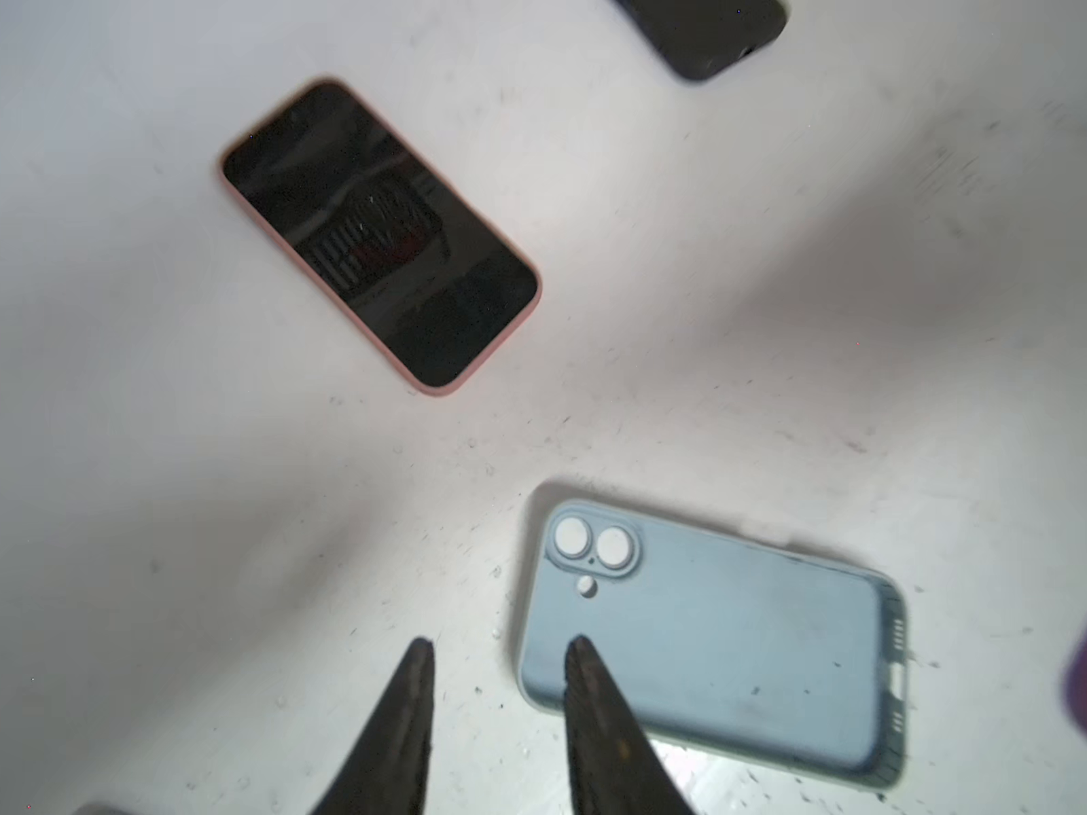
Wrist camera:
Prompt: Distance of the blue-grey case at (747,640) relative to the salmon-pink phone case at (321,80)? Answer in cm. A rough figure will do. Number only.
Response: 30

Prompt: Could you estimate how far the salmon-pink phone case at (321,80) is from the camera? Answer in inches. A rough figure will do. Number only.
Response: 9

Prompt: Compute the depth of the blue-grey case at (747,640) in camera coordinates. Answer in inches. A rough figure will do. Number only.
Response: 7

